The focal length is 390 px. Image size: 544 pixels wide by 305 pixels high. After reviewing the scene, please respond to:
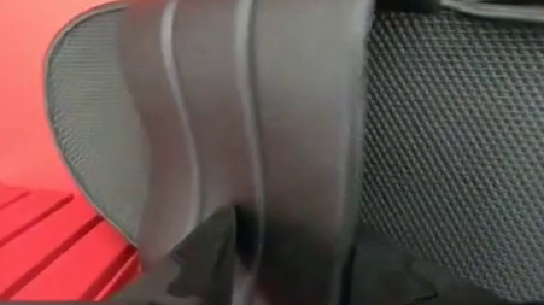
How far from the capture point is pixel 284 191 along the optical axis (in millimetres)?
92

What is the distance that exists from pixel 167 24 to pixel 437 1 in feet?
0.230

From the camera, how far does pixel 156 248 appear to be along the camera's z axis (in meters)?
0.133

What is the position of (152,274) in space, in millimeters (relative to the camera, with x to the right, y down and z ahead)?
(-20, 20, 63)

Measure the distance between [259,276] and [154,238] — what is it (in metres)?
0.050

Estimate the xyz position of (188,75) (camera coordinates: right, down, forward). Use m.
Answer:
(-0.023, -0.021, 0.103)

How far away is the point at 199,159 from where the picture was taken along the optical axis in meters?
0.111

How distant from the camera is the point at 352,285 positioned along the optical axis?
0.080 metres

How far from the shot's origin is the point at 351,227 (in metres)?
0.085

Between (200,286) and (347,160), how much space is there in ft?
0.128

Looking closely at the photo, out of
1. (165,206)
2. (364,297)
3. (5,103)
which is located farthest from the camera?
(5,103)

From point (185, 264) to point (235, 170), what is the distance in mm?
38

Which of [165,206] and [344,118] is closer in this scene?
[344,118]

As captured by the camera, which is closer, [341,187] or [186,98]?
[341,187]

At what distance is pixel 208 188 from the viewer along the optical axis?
111mm

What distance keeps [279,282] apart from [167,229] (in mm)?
48

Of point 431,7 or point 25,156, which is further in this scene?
point 25,156

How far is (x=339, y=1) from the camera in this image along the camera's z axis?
0.077 m

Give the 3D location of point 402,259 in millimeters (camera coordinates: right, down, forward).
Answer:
(23, 20, 72)

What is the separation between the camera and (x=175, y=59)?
105mm

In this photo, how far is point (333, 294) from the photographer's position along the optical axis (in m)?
0.089

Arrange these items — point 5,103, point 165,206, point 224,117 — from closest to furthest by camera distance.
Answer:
point 224,117, point 165,206, point 5,103

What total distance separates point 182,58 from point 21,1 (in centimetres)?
15.8
